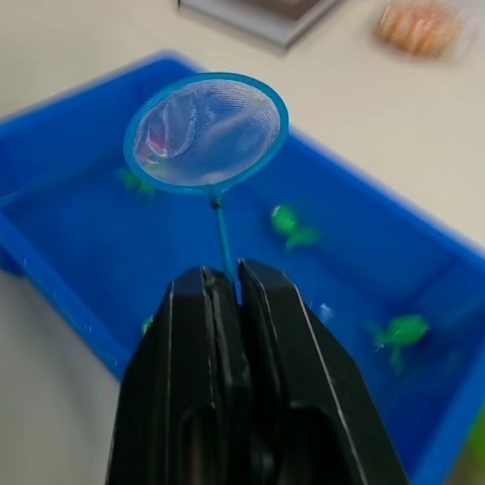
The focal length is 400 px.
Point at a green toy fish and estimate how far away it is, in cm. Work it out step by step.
Position in the image: (283, 216)
Edge pixels: (272, 213), (307, 245)
Size in pixels = √((307 − 272)² + (245 − 213)²) = 47 px
True size ≈ 3.3 cm
Distance from the camera = focal length × true size / size in pixels = 400 × 3.3 / 47 = 28.1 cm
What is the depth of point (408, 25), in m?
0.49
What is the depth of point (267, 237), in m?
0.28
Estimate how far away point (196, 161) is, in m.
0.17
